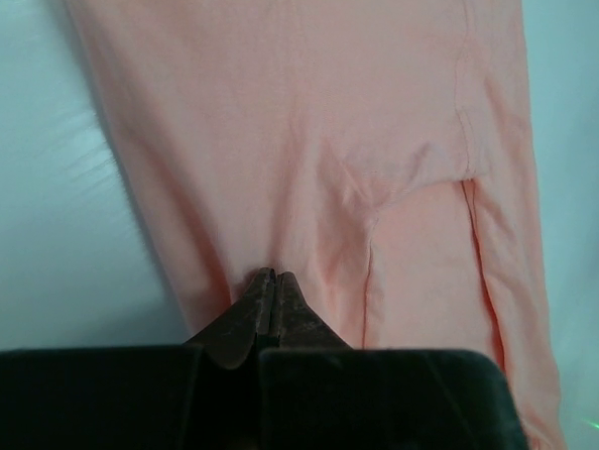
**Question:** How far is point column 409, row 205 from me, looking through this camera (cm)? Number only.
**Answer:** 21.2

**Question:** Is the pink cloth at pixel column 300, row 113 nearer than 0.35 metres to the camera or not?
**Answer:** Yes.

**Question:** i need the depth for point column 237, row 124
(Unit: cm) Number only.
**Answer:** 14.9

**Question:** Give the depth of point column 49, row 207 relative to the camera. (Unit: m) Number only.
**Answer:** 0.111

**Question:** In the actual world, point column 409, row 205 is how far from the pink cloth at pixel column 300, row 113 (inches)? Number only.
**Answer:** 3.3

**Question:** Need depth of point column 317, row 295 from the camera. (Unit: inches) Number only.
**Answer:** 6.7

